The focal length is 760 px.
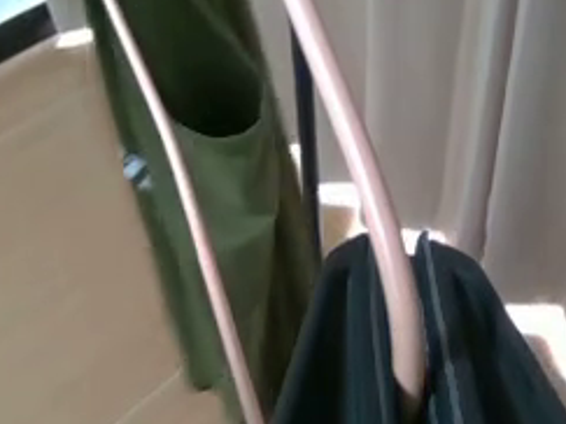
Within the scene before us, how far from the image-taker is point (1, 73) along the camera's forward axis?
6.163 ft

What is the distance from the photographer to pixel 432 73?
43.14 inches

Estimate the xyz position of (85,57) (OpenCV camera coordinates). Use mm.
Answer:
(-463, -360, 1882)

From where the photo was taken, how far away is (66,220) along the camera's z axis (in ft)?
5.056

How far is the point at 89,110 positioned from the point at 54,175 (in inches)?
7.75

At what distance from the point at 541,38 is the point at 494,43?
7.1 cm

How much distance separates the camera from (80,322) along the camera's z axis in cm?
138.0

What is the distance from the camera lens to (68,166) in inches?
64.59

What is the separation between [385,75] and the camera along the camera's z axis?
1.169 metres

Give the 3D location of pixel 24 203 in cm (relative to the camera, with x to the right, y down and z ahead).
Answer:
(-51.9, -1.2, 158.7)

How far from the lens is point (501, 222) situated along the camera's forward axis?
1191 millimetres

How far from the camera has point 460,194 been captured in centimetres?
121.3

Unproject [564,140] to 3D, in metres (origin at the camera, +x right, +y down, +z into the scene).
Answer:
(0.378, -0.095, 1.006)

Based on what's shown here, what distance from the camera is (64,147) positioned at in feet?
5.512
